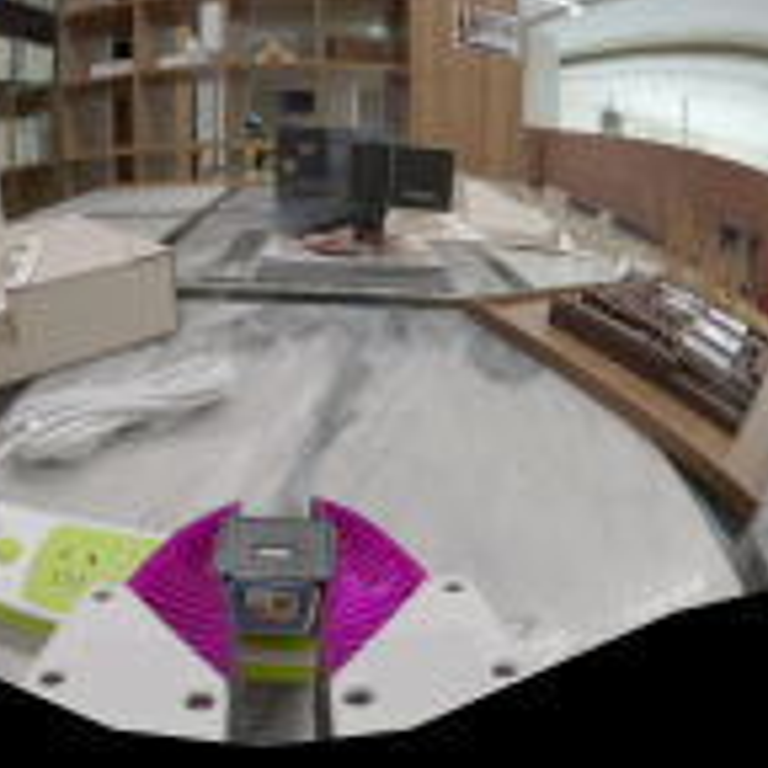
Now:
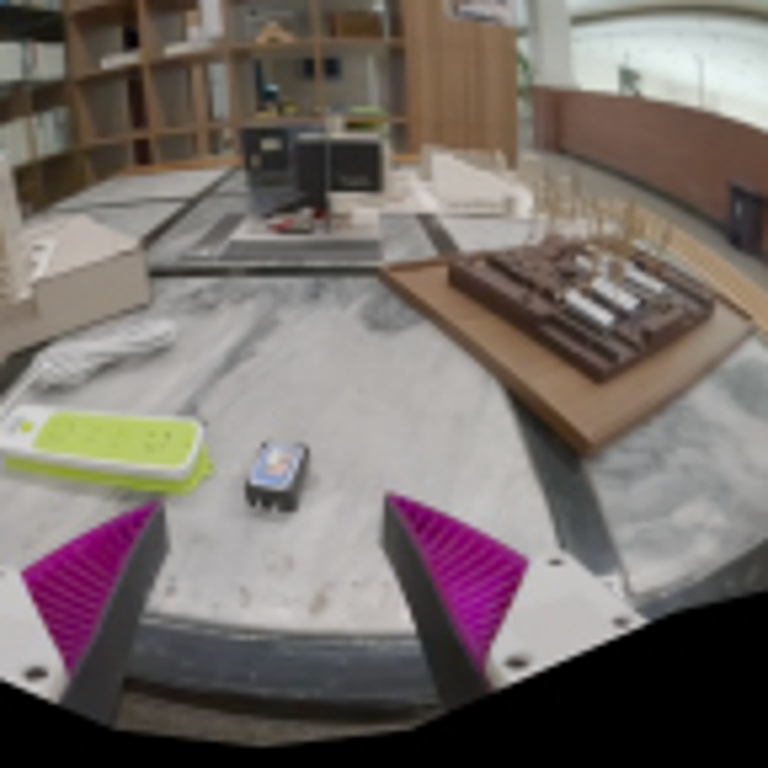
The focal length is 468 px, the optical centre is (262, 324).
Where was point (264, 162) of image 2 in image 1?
[299, 168]
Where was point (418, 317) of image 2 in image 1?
[536, 363]
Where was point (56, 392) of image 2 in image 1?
[48, 468]
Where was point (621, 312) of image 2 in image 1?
[729, 356]
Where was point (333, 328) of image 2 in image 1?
[444, 377]
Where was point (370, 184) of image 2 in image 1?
[437, 199]
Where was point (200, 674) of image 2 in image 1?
out of view
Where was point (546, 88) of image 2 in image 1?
[532, 128]
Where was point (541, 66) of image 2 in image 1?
[527, 106]
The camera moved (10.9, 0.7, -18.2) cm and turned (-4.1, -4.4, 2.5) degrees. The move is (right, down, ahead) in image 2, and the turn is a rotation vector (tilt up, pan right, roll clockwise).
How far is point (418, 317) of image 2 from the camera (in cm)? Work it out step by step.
Same point in image 1: (536, 363)
Lens distortion: too large to triangulate
Estimated depth ≈ 57.1 cm
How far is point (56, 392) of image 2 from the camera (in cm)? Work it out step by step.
Same point in image 1: (48, 468)
Lens distortion: too large to triangulate
Estimated depth ≈ 48.3 cm
